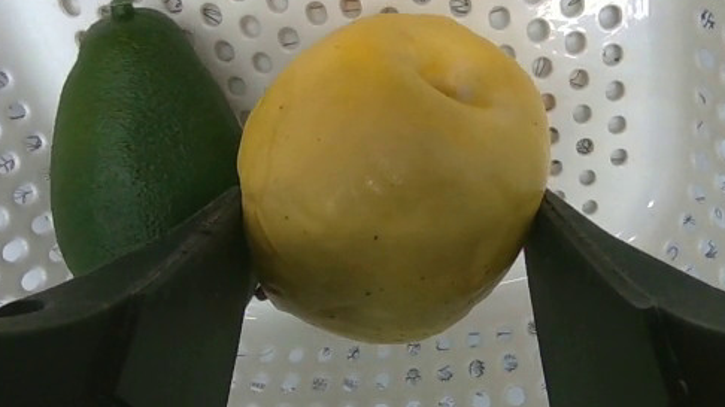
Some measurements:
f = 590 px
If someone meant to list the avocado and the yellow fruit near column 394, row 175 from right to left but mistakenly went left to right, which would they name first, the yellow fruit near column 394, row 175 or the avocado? The avocado.
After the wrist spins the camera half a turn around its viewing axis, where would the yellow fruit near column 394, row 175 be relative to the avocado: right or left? Left.
